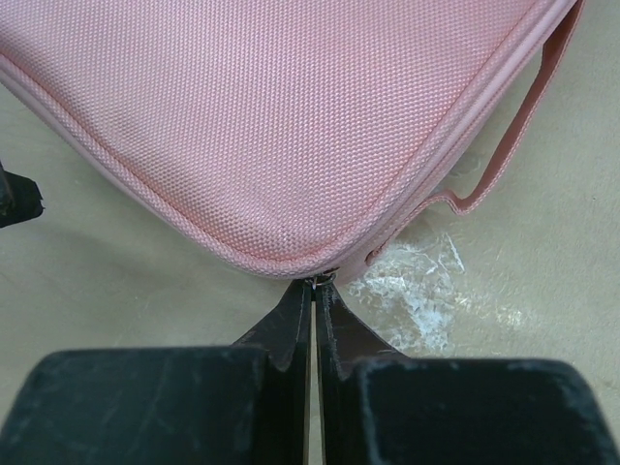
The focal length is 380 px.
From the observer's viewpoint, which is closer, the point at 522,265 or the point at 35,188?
the point at 35,188

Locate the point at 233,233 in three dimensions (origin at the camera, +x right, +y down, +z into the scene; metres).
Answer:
(-0.025, -0.001, 0.112)

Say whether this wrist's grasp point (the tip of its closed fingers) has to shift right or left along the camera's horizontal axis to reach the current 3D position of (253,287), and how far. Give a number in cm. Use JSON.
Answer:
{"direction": "left", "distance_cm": 3.4}

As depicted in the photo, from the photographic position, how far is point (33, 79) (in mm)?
132

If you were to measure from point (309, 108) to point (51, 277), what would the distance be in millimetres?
194

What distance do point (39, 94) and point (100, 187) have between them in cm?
10.7

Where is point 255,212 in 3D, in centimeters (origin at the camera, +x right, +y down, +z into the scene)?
(-1.8, -0.8, 11.2)

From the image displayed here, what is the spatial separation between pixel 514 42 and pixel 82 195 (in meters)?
0.234

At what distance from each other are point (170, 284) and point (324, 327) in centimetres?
14.9

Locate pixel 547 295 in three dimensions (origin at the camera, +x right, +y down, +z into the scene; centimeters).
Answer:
(12.3, 3.1, 20.2)

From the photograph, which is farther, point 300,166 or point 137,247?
point 137,247

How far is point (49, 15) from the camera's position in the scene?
0.437 feet

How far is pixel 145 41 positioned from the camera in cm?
12.7

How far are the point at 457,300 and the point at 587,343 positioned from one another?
6.9 centimetres

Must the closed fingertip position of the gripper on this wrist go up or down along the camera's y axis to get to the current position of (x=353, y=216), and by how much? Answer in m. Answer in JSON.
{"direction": "up", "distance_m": 0.024}

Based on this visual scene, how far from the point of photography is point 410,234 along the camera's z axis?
0.212 meters

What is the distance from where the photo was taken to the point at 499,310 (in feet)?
0.662

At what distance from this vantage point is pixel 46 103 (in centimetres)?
12.9

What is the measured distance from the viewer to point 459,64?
0.384 feet

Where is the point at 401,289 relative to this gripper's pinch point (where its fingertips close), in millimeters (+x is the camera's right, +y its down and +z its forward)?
(47, 10, 58)

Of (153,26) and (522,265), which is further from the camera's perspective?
(522,265)

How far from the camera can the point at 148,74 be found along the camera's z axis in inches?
4.89

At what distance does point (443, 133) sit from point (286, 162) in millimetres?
48

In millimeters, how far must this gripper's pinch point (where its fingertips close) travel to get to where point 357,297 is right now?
64

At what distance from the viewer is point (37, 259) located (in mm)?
222
